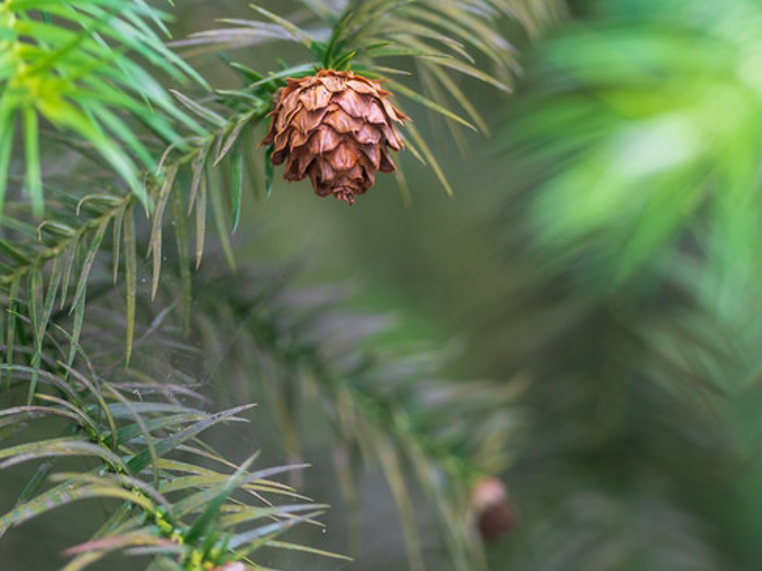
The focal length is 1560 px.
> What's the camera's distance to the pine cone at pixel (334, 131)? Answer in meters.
0.34 meters
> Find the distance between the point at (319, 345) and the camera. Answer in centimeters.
45 centimeters
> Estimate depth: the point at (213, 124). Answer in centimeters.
36 centimeters
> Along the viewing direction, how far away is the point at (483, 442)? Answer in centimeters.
47 centimeters
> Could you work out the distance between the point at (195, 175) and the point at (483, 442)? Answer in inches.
7 inches
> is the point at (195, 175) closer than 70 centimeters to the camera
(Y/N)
Y
